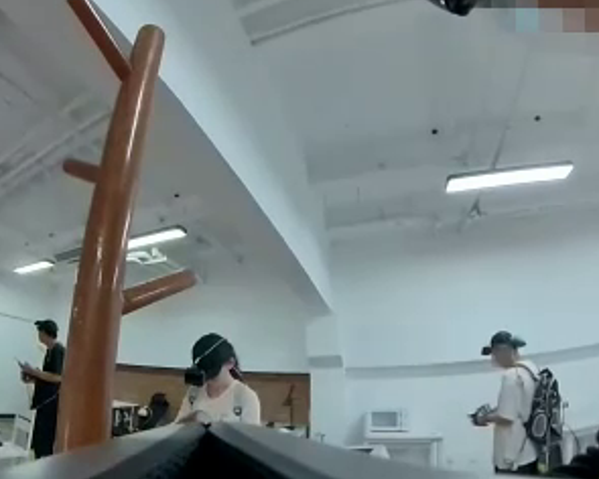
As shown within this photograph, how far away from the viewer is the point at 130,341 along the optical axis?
4.080m

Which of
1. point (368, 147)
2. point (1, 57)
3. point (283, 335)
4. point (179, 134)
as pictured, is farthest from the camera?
point (283, 335)

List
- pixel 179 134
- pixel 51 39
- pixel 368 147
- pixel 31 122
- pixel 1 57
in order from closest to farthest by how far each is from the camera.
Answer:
pixel 51 39 → pixel 179 134 → pixel 1 57 → pixel 31 122 → pixel 368 147

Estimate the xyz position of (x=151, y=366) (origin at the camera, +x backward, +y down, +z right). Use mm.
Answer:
(-3941, 1920, -2114)

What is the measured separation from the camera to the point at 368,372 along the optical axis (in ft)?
11.830

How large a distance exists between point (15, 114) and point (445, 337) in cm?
508.1

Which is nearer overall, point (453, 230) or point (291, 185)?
point (291, 185)

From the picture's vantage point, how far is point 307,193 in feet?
9.745

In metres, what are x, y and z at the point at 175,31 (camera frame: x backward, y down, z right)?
(-0.929, -0.759, -0.386)

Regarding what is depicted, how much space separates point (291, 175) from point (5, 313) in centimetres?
505.3

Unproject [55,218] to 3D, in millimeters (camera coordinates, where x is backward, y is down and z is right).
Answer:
(-3189, -349, -3156)

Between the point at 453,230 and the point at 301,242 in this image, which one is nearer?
the point at 301,242

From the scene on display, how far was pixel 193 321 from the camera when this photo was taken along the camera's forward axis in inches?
162.33

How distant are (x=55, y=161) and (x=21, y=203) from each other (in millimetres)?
1250

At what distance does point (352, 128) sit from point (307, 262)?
4.430 ft

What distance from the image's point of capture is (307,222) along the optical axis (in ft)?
8.848

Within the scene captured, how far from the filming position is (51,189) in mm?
2714

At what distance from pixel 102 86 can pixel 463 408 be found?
14.172 ft

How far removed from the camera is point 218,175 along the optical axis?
1195 mm

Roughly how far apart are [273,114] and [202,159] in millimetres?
1209

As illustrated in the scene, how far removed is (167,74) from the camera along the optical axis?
804mm

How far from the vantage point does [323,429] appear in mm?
3287

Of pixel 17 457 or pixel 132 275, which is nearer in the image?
pixel 17 457
